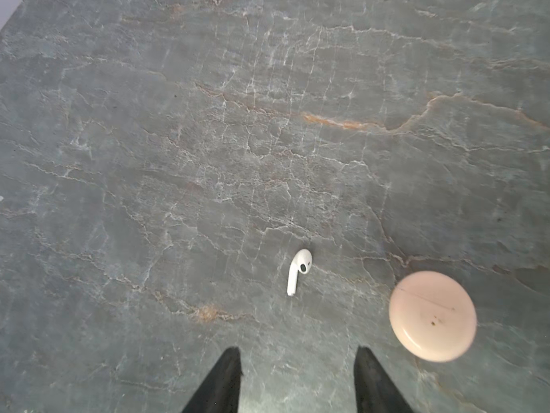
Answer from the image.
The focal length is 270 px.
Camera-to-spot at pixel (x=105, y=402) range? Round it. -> approx. 22 centimeters
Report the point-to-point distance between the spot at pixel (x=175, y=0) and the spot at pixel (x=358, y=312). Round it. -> approx. 34 centimeters
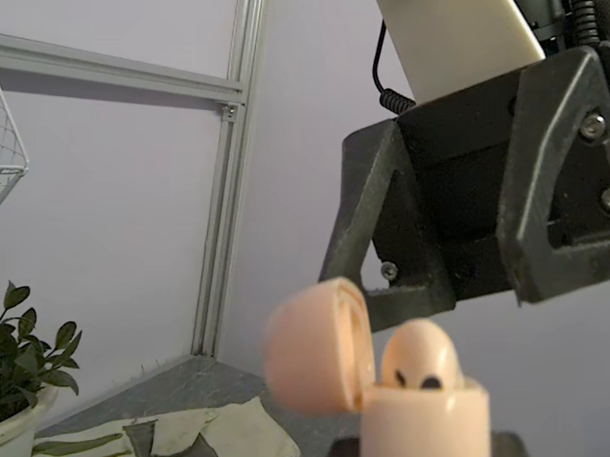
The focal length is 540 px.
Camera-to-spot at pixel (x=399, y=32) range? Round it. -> approx. 19 centimeters
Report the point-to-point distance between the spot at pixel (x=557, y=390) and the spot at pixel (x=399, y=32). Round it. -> approx. 67 centimeters
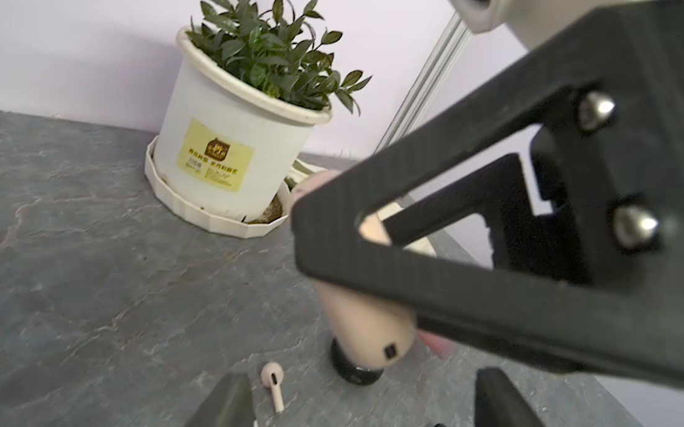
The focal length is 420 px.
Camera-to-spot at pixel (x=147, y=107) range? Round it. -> approx. 52 centimeters
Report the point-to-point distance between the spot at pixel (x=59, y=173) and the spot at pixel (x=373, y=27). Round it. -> approx. 49 centimeters
